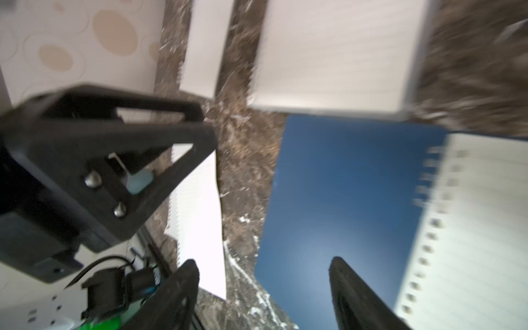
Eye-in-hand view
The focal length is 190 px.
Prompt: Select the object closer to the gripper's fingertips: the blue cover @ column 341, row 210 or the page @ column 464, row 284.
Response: the blue cover

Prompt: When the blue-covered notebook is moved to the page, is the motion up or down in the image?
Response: down

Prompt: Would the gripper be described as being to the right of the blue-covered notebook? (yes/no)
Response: no

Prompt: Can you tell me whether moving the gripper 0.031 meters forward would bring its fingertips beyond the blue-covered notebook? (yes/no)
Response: no

